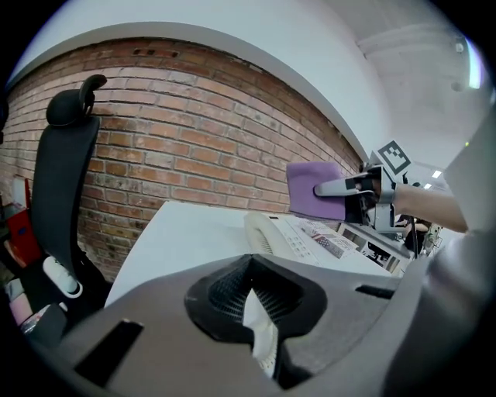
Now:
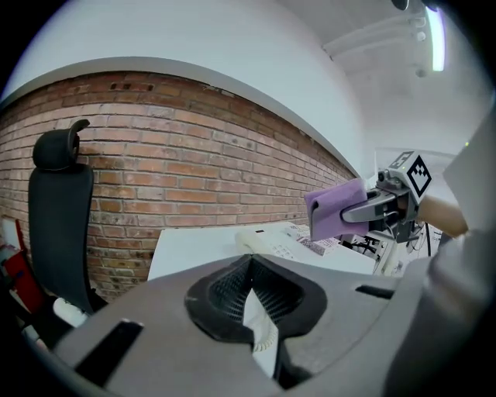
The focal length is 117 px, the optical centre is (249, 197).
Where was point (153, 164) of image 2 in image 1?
[166, 129]
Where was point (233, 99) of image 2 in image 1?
[261, 75]
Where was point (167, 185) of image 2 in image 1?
[178, 153]
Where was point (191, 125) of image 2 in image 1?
[212, 94]
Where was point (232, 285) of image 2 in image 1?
on the gripper
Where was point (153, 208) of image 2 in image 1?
[159, 176]
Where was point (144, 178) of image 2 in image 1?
[155, 143]
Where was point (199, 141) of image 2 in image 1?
[219, 111]
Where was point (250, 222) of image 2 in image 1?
[262, 210]
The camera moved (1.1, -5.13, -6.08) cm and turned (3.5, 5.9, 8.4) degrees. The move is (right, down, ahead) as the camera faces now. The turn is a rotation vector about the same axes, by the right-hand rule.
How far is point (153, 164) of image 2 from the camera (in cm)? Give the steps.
Match in image 1: (166, 129)
Lens distortion: too large to triangulate
Depth by eye ≈ 39.6 cm
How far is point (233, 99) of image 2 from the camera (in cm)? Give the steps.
Match in image 1: (261, 75)
Lens distortion: too large to triangulate
Depth by eye ≈ 50.6 cm
